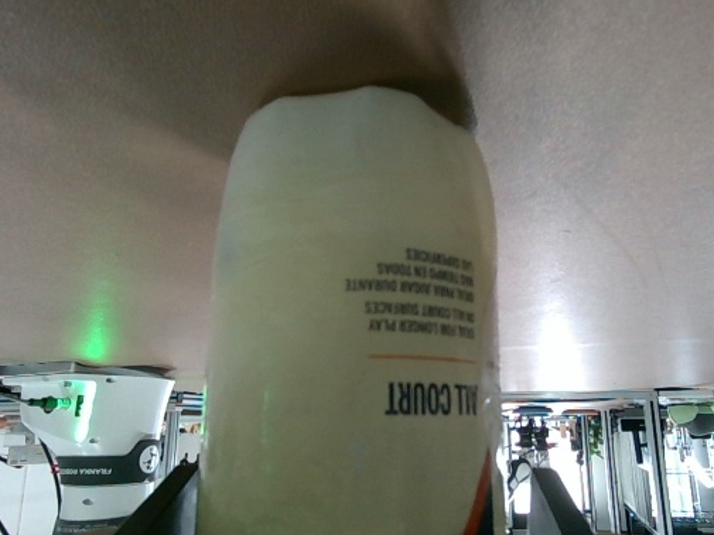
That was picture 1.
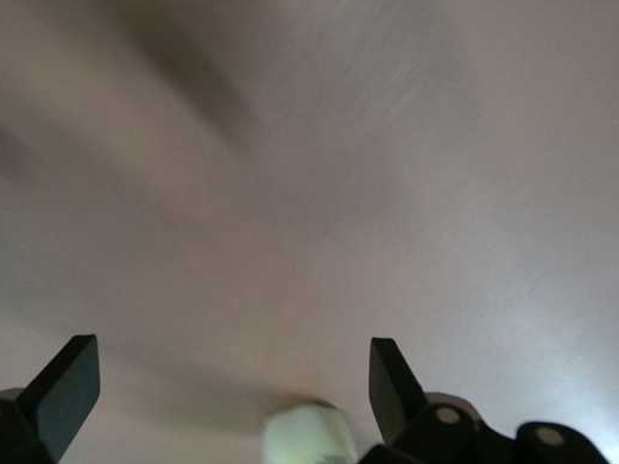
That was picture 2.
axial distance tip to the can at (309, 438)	16.8 centimeters
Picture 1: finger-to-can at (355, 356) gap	7.5 centimeters
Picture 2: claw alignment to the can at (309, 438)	right by 4.5 centimeters; down by 13.9 centimeters
